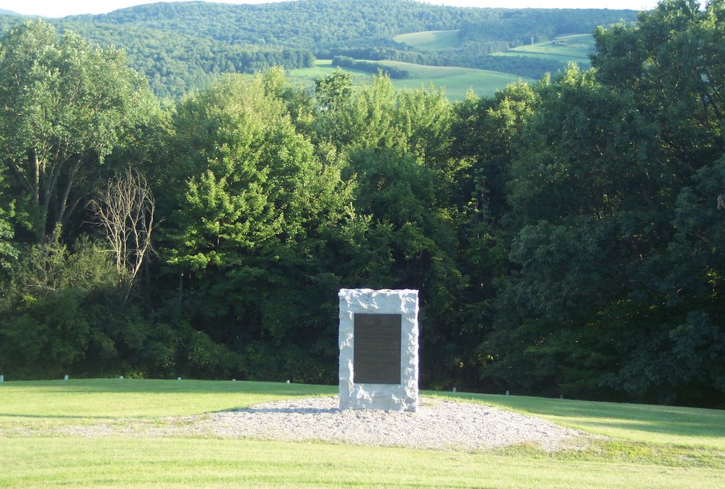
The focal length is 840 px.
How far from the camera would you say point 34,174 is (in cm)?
3941

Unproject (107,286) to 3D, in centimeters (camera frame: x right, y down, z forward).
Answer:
(-1094, 181, 3627)

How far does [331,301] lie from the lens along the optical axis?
123 feet

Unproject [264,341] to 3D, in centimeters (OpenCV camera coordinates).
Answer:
(-456, 449, 3924)

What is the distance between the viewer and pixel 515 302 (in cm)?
3303

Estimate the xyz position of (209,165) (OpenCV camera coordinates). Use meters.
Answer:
(-7.02, -3.64, 38.65)

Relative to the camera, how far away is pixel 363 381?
14992 mm

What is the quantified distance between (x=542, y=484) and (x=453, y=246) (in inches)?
1108

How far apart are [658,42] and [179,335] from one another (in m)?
22.7

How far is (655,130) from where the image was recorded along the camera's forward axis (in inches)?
1085

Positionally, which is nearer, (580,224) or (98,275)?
(580,224)

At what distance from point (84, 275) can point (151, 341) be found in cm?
402

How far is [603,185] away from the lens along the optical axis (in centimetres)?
3163

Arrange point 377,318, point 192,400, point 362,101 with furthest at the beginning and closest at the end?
point 362,101 → point 192,400 → point 377,318

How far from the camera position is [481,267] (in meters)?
38.4

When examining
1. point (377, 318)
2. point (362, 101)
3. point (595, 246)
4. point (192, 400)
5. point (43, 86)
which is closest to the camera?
point (377, 318)

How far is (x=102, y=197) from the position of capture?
125ft

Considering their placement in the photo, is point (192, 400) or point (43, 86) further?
point (43, 86)

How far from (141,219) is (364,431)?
28056 millimetres

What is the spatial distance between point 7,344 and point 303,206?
13960mm

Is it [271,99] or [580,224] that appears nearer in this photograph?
[580,224]

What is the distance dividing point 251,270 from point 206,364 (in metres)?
4.55

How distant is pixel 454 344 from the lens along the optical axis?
37.7 m
